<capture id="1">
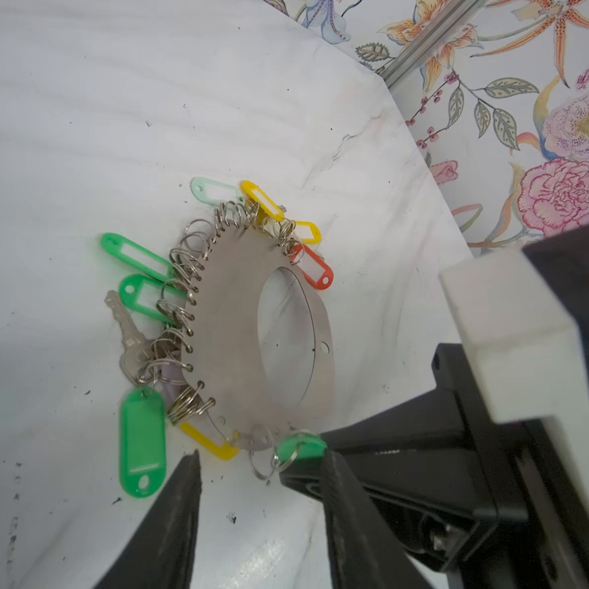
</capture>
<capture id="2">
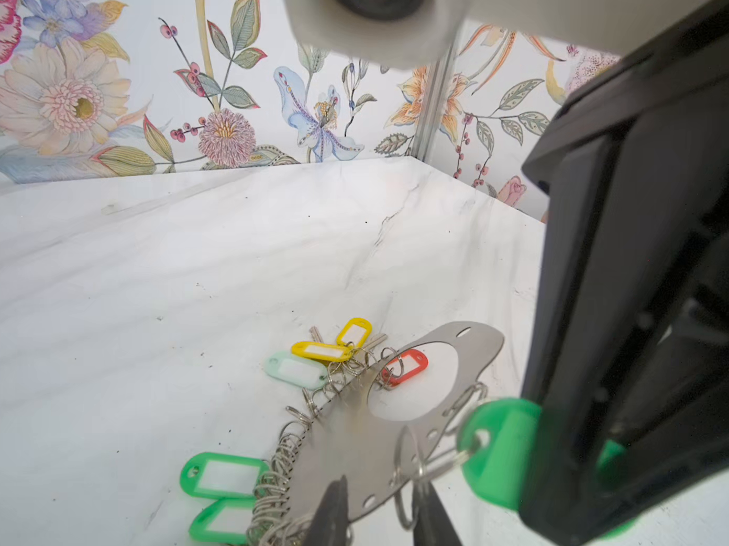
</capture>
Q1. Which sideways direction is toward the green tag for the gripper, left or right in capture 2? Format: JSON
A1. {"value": "right"}

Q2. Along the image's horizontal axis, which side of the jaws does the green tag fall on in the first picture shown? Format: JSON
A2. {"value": "left"}

